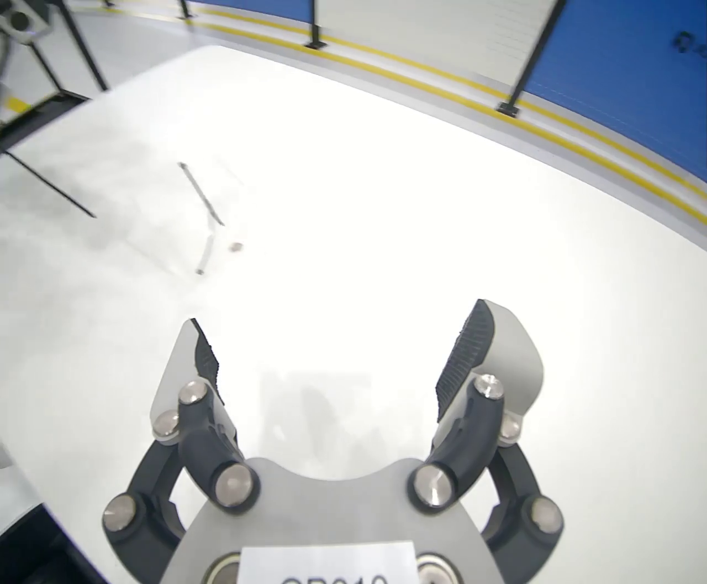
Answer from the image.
Q1. Next, the distance between pixel (x=80, y=220) and pixel (x=592, y=423). In millimeters, please.
A1. 531mm

Q2. Next, the distance between pixel (x=149, y=505) and pixel (x=51, y=343). In millimeters, please.
A2. 254mm

Q3. Next, the distance between pixel (x=287, y=198) and pixel (x=550, y=48). In millimeters, please.
A3. 1991mm

Q4. From the camera, how far is pixel (x=80, y=220)? In millimeters, please.
A4. 283mm

Q5. depth of pixel (x=149, y=505)
In millimeters, please.
A5. 65mm

Q6. Which is closer to the camera if you compare pixel (x=198, y=103) and pixel (x=51, y=343)?
A6. pixel (x=51, y=343)

Q7. What distance is pixel (x=287, y=198) from the camera at? In millimeters, please.
A7. 300mm

Q8. Range to pixel (x=550, y=48)? In millimeters, please.
A8. 1247mm

